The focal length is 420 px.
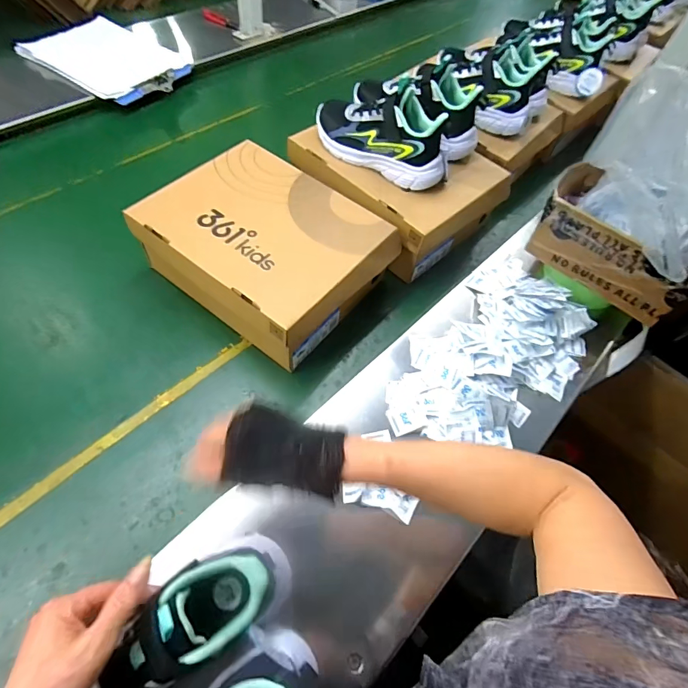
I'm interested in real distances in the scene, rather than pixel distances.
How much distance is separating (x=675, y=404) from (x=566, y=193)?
20.72 inches

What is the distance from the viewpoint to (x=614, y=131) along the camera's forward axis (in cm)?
63.8

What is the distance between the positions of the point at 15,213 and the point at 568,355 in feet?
3.003

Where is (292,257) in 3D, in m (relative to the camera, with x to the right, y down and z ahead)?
(-0.069, -0.116, 0.557)

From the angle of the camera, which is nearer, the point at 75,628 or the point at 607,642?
the point at 607,642

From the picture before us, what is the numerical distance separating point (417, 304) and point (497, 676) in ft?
1.659

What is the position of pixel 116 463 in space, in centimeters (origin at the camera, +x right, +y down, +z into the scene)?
(-27.5, 14.5, 50.2)

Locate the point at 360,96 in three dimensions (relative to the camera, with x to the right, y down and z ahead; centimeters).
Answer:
(2.9, -43.8, 73.3)

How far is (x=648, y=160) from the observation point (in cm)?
59.4

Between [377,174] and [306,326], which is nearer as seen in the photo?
[306,326]

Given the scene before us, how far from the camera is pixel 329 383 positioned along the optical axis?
0.596 meters

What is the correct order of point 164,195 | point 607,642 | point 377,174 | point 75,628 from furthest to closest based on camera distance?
point 377,174 → point 164,195 → point 75,628 → point 607,642

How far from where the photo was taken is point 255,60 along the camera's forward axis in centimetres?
103.7

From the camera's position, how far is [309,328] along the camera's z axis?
54.6cm

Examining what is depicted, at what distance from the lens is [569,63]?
2.778ft

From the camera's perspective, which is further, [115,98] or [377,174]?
[115,98]

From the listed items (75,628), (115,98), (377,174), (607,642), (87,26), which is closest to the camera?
(607,642)

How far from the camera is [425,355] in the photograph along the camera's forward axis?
587 mm

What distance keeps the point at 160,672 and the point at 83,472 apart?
270 millimetres

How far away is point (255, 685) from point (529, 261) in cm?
68.6

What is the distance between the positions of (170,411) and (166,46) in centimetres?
98.4

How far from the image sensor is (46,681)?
0.873 ft

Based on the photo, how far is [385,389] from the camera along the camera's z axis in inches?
21.96
